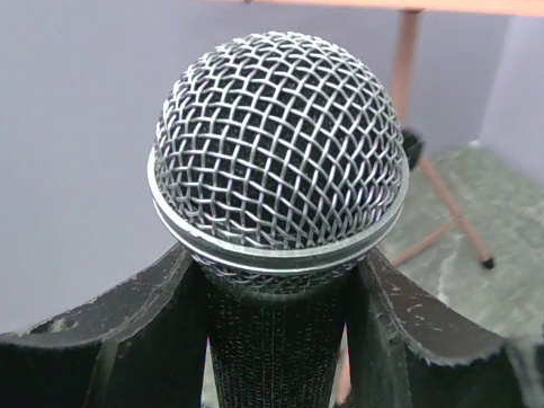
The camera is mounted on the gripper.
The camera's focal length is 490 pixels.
Between the spot at x=412, y=3 and the spot at x=411, y=107, the one lying at greater depth is the spot at x=411, y=107.
Of the spot at x=107, y=239 and the spot at x=333, y=138, the shallower in depth is the spot at x=333, y=138.
In this image, the depth of the spot at x=239, y=29 is roughly 0.622 meters.
In this image, the depth of the spot at x=91, y=26 is roughly 0.532 meters.
